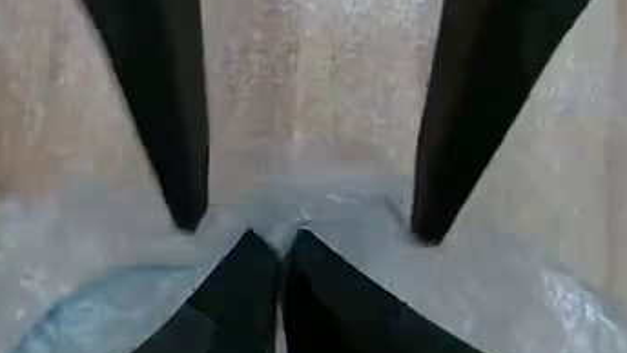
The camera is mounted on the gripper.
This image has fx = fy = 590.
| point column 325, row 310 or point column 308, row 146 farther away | point column 308, row 146 |
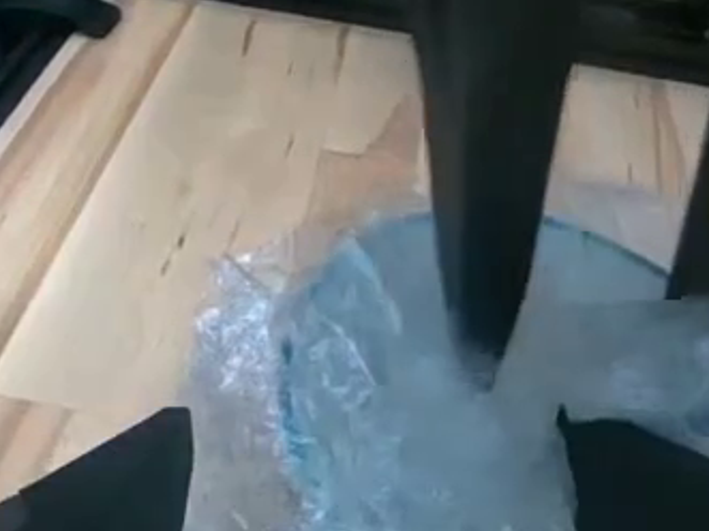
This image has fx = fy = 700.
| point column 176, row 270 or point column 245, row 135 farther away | point column 245, row 135 |
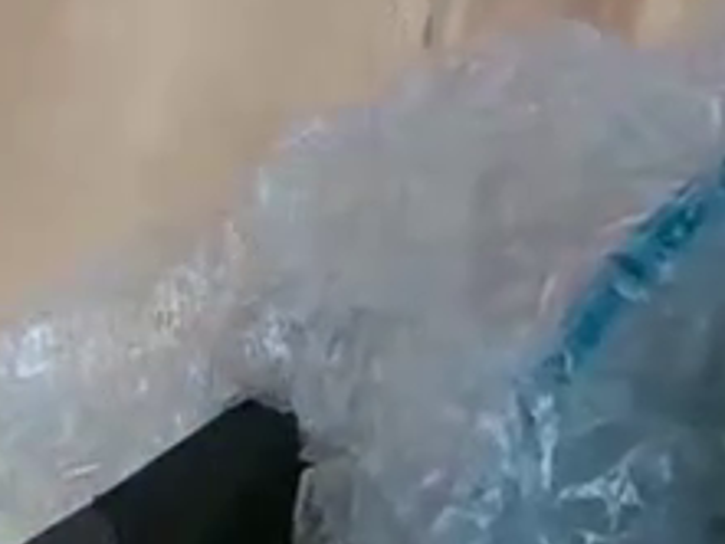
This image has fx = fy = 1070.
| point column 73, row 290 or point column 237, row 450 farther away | point column 73, row 290 |
